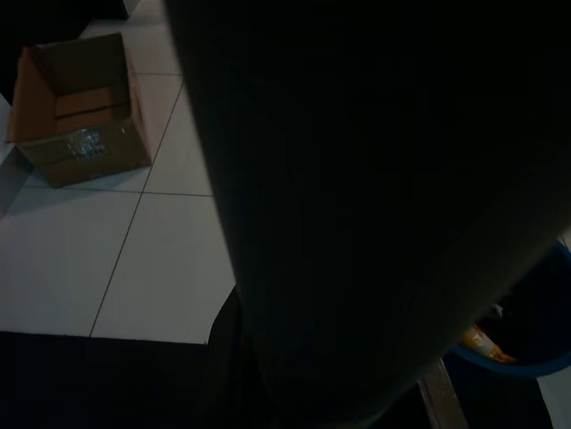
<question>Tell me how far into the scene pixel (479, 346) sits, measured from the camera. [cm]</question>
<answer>60.3 centimetres</answer>
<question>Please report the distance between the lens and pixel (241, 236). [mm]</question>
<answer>47 millimetres</answer>
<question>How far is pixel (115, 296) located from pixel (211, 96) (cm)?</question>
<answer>91.7 centimetres</answer>
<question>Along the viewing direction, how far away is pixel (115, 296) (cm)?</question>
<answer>84.1 centimetres</answer>
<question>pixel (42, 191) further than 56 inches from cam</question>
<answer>no</answer>
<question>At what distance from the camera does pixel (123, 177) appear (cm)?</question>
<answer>104.3 centimetres</answer>
